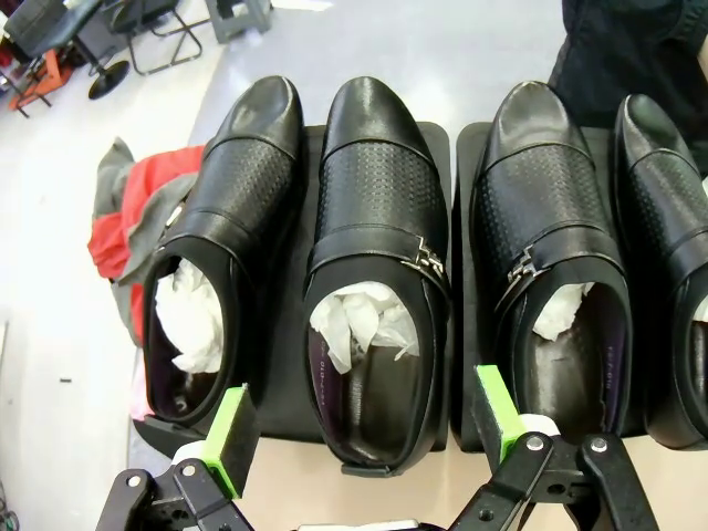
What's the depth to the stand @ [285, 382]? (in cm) About 30.0cm from the camera.
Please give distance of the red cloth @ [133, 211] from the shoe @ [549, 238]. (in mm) Around 658mm, point to point.
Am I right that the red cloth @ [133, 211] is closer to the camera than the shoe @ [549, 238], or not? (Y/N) N
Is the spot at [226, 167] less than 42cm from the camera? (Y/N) Y
